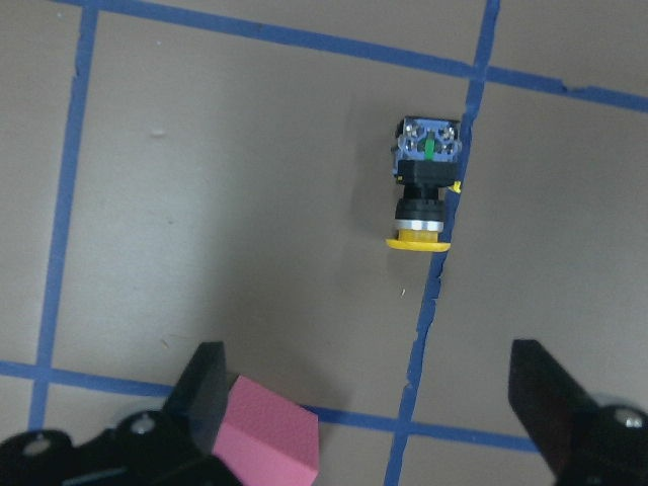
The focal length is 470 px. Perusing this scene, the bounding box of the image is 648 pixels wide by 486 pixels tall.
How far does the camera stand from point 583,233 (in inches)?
12.24

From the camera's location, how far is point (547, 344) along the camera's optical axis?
1.046 feet

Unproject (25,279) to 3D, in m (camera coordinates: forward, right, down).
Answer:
(0.299, -0.194, 0.025)

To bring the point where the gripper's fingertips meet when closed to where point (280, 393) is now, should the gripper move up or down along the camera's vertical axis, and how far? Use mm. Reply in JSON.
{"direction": "down", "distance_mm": 62}

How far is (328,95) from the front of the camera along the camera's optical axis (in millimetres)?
293

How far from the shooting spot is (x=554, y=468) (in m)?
0.11

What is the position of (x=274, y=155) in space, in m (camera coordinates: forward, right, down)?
(0.296, -0.036, -0.054)

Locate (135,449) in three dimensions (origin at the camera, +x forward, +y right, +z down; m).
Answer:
(0.093, -0.039, 0.041)

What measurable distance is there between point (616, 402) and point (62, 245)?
0.38 m

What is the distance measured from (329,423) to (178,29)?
0.27m

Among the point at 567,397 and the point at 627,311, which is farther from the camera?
the point at 627,311

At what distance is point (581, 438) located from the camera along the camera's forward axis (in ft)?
0.34

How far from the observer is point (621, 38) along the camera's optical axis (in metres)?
0.30

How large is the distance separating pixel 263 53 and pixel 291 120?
0.143ft

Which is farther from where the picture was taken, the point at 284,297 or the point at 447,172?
the point at 284,297

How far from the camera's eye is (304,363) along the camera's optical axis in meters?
0.31

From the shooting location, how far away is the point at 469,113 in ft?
0.98

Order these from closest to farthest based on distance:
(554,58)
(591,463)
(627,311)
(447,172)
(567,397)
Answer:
(591,463) < (567,397) < (447,172) < (554,58) < (627,311)

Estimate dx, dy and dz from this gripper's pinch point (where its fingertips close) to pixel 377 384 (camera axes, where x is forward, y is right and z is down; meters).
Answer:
(0.158, 0.019, 0.057)

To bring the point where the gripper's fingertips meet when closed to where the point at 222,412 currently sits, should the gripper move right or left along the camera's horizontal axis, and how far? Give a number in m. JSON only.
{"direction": "left", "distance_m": 0.044}

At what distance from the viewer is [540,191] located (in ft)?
1.01

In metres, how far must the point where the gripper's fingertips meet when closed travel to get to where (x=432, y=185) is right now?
0.14

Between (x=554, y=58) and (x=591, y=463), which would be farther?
(x=554, y=58)

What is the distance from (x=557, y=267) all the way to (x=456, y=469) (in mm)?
154

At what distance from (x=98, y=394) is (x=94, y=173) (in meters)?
0.14

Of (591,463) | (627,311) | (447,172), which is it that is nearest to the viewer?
(591,463)

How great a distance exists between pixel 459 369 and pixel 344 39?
225 millimetres
